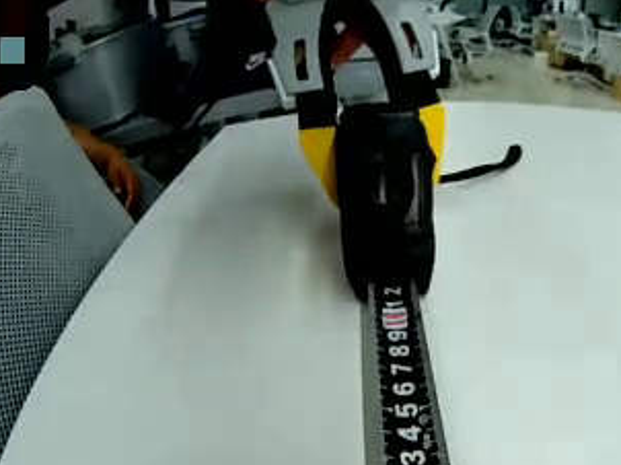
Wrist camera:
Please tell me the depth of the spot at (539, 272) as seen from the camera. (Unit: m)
Roughly 0.210 m from the viewpoint.

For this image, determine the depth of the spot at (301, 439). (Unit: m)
Somewhere near 0.151 m.

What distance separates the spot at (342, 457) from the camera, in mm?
The depth is 141 mm.

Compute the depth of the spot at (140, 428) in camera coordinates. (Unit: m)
It's 0.167 m away.

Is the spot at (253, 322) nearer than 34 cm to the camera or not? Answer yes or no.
yes

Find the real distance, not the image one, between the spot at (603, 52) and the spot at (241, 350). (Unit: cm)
My estimate is 486.9 cm.

